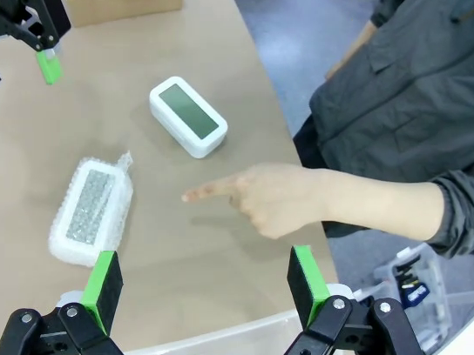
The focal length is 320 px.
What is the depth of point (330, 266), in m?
0.489
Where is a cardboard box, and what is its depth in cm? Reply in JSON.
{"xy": [130, 3], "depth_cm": 58.7}
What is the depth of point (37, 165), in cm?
49.8
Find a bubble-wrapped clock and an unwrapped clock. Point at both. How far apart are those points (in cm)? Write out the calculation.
Bubble-wrapped clock: pixel (91, 212), depth ≈ 42.1 cm
Unwrapped clock: pixel (187, 117), depth ≈ 50.6 cm
Difference across the image ≈ 19.3 cm
Depth difference = 50.6 - 42.1 = 8.5 cm
Straight-line distance = sqrt(difference across the image^2 + depth difference^2) = sqrt(19.3^2 + 8.5^2) = 21.1 cm
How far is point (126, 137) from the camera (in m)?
0.533
